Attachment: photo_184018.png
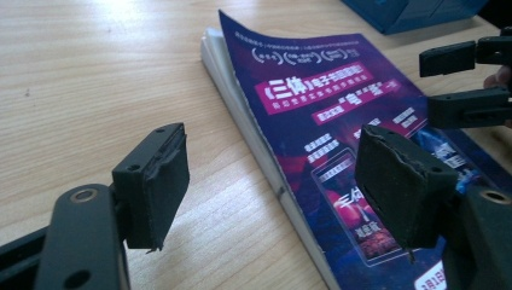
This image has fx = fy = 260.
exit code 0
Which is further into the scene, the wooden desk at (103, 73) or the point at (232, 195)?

the wooden desk at (103, 73)

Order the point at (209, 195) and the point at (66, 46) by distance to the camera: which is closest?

the point at (209, 195)

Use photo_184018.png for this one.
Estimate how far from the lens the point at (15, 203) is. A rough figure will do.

approximately 121 mm

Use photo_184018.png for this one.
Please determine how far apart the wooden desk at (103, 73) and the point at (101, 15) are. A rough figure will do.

approximately 69 mm

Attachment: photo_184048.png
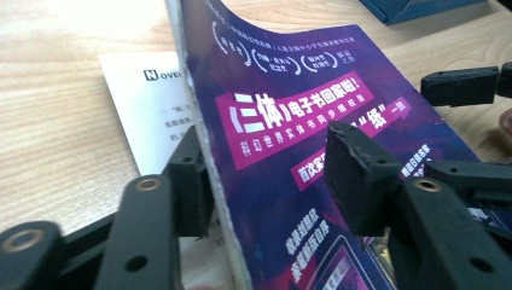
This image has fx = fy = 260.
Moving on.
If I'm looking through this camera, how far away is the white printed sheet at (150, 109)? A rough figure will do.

approximately 122 mm

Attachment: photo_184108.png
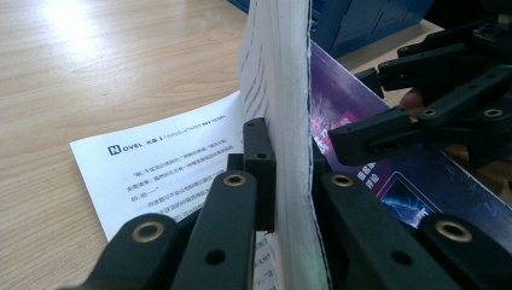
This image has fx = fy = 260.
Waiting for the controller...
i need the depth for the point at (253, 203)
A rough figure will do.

approximately 66 mm

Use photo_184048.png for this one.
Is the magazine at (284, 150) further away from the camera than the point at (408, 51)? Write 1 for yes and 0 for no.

0

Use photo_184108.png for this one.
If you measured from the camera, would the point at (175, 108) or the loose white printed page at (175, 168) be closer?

the loose white printed page at (175, 168)

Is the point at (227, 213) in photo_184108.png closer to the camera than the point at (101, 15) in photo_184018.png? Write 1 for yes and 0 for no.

1

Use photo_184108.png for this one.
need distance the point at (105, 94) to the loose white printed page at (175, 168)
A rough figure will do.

approximately 86 mm

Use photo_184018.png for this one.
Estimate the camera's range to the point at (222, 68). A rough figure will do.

approximately 177 mm

